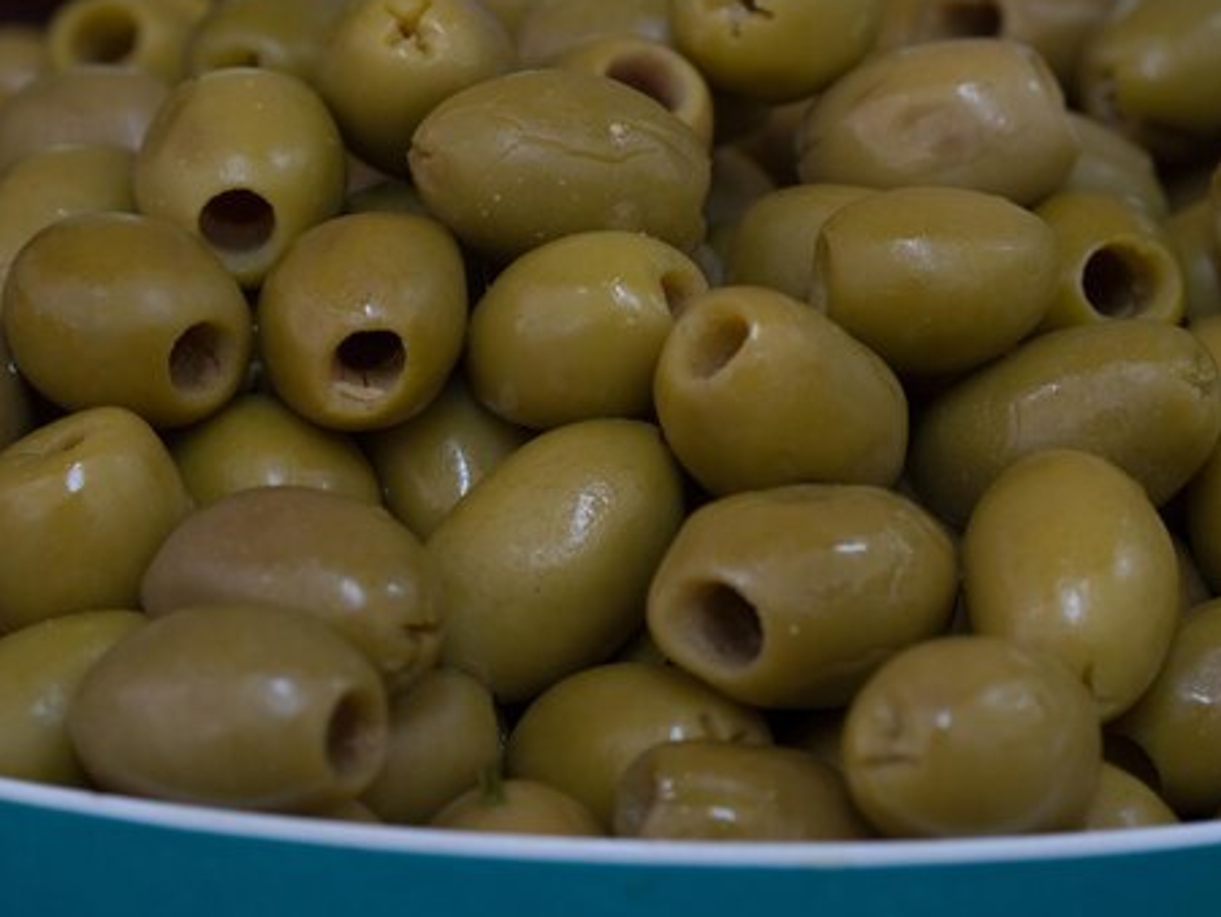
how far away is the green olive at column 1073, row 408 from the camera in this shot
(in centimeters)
About 27.5 cm.
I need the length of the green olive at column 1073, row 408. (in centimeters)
2.4 cm, roughly.
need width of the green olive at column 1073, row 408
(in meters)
About 0.015 m across.
